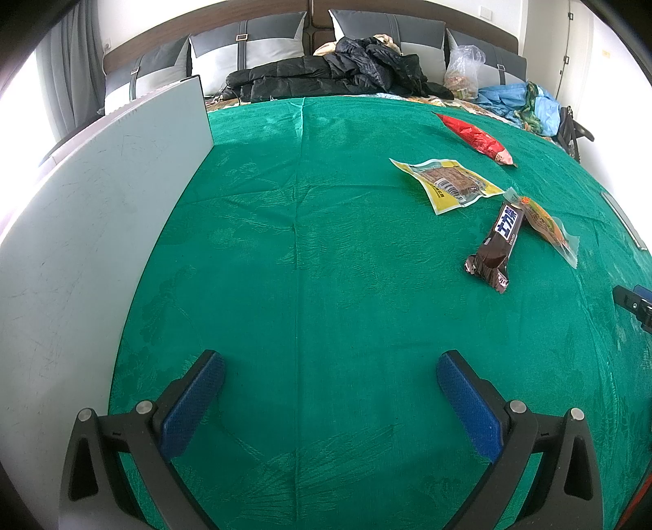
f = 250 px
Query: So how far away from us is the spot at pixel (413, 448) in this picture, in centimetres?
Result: 8.6 centimetres
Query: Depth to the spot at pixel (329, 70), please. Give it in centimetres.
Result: 67.4 centimetres
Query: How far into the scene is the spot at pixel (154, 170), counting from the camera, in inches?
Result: 5.8 inches
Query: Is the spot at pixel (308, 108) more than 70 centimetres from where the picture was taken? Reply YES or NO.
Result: NO
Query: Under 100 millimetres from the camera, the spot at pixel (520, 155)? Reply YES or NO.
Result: NO
